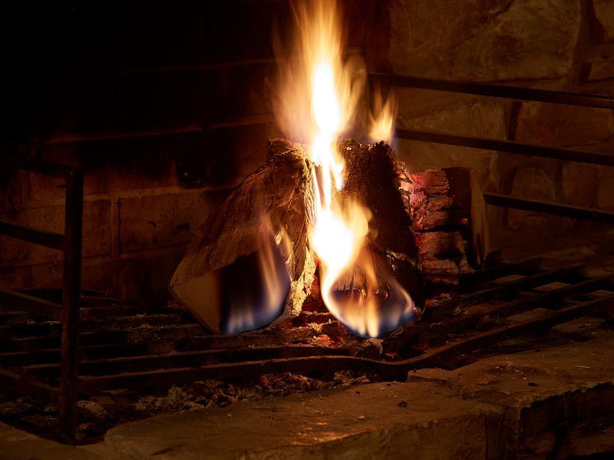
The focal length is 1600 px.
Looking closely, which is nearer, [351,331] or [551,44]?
[351,331]

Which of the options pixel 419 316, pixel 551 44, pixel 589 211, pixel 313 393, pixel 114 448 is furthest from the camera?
pixel 551 44

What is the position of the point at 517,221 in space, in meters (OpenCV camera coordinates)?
(1.18, -0.05, 8.95)

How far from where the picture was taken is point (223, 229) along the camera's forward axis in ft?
19.1

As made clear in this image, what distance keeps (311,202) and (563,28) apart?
2764mm

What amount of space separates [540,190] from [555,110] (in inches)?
17.9

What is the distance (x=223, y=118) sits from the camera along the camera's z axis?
7036 mm

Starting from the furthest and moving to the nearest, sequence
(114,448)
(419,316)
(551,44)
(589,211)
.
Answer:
(551,44) > (589,211) > (419,316) > (114,448)

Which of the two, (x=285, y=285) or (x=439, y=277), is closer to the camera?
(x=285, y=285)

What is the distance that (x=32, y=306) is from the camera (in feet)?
13.6

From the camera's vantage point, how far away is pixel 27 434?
13.7 ft

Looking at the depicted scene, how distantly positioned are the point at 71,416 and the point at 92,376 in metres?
0.91

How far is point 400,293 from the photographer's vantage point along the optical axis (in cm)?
560

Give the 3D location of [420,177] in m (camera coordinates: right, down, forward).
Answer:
(0.47, -0.22, 6.66)

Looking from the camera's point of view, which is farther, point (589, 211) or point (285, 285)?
point (589, 211)

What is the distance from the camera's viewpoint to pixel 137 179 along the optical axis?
22.3 feet

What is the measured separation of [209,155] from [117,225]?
1.78ft

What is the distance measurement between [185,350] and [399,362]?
0.71m

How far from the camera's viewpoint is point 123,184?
6738 millimetres

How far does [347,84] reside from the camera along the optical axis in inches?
295

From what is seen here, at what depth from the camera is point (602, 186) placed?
9099 mm

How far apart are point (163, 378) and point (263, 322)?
1.08m

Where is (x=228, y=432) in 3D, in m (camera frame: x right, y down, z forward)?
(-0.20, 0.53, 4.19)
